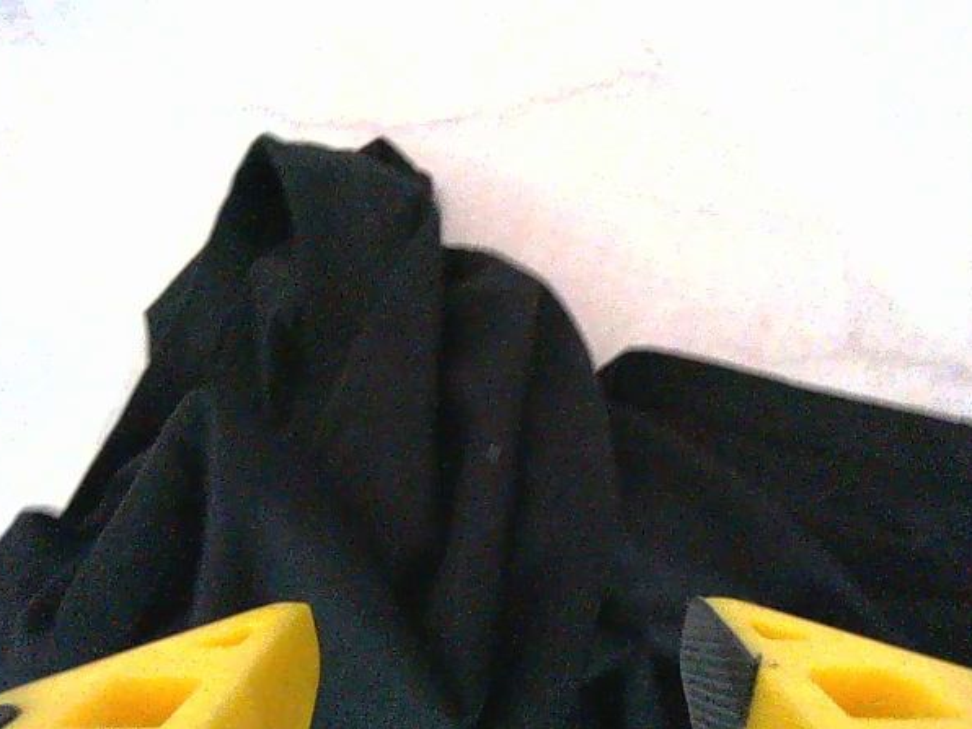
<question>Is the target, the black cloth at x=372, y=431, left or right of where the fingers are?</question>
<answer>left</answer>
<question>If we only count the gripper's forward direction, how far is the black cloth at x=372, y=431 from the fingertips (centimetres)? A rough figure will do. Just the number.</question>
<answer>8</answer>
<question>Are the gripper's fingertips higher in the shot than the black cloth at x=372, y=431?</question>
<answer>no</answer>
